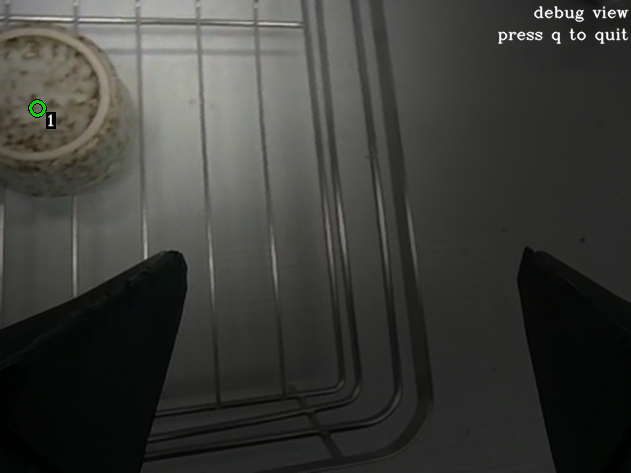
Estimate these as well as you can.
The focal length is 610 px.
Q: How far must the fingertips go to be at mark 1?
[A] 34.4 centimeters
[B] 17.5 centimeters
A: B
